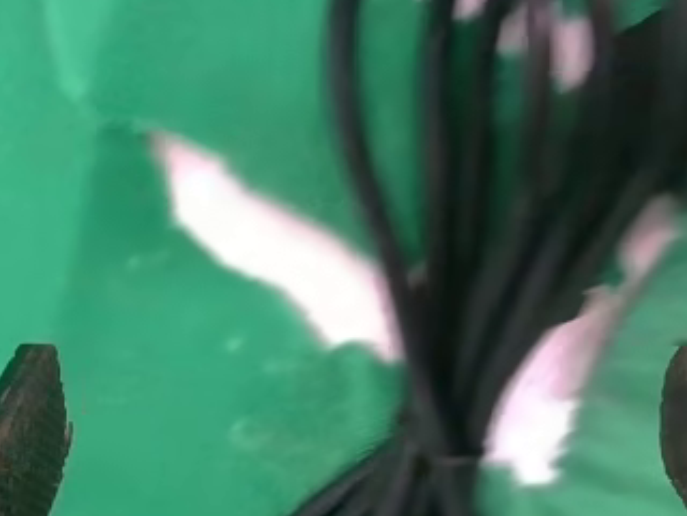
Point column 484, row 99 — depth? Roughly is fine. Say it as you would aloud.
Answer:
One hundred seventy-four millimetres
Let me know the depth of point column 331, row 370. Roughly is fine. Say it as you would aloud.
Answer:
Two hundred three millimetres
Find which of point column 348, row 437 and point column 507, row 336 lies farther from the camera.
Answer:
Point column 348, row 437
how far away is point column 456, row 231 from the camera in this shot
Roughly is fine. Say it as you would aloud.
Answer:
One hundred eighty millimetres
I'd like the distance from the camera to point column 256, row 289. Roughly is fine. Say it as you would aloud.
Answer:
Two hundred two millimetres
